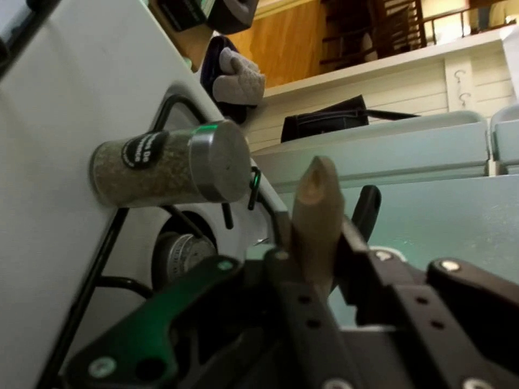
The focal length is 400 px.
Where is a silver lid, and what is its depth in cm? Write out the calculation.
Pixel: (220, 153)
Opposite edges: (220, 122), (220, 201)
Span in the image = 201 − 122 = 79 px
Actual span ≈ 4.1 cm
Distance = focal length × actual span / span in the image = 400 × 4.1 / 79 = 20.8 cm
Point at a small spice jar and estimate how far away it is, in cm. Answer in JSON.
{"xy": [181, 166], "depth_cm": 20.6}
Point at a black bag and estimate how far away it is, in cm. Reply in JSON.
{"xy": [345, 115], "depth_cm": 149.2}
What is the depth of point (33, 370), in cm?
20.3
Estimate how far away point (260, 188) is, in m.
0.443
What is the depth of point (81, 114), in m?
0.240
